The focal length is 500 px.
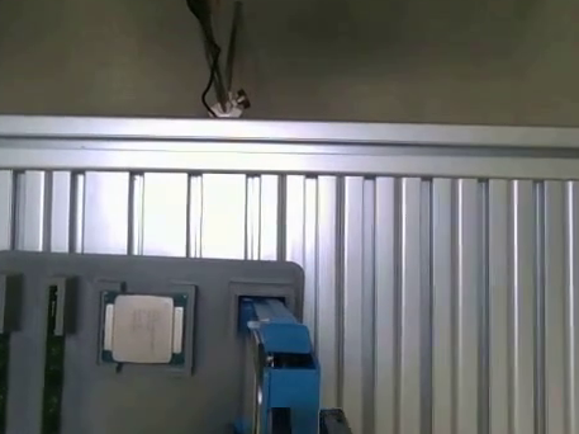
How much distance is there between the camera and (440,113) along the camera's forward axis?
122.4cm

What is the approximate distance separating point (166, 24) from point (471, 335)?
1.07m

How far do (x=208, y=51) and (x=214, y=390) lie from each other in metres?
0.38

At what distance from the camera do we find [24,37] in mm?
1143

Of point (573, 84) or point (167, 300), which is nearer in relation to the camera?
point (167, 300)

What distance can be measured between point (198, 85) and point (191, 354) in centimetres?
96.0

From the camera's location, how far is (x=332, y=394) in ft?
1.08

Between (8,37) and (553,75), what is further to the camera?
(553,75)

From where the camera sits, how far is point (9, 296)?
29.4cm

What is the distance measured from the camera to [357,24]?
1223 millimetres

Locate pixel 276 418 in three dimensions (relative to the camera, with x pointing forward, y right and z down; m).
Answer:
(0.166, -0.004, 0.068)

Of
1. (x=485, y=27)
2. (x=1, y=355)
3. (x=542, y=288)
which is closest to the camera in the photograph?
(x=1, y=355)

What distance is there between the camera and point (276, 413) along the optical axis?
169mm

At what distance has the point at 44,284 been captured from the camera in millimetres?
290

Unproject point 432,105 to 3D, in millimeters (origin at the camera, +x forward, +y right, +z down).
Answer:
(1223, 344, -266)

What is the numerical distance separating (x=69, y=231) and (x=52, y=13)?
3.432 ft

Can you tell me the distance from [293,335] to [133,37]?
3.784 feet

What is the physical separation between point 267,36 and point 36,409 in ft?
3.46

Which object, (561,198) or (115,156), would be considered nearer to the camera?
(115,156)

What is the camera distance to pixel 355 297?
338 millimetres

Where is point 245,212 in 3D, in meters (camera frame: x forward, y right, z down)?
(0.337, -0.030, -0.003)

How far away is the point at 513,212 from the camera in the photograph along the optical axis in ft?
1.16

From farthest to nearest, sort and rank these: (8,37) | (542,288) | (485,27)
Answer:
(485,27) > (8,37) > (542,288)
